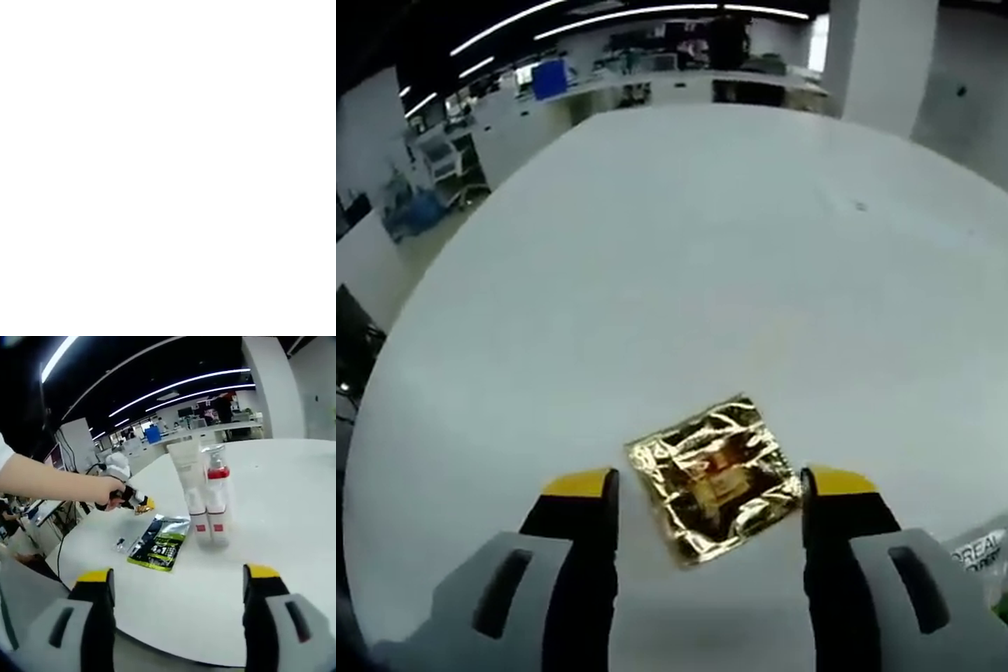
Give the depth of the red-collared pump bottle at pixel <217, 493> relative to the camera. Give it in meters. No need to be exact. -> 0.21 metres.
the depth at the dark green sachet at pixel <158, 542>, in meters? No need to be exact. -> 0.32 metres.
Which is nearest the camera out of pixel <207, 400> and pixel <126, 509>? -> Pixel <126, 509>.
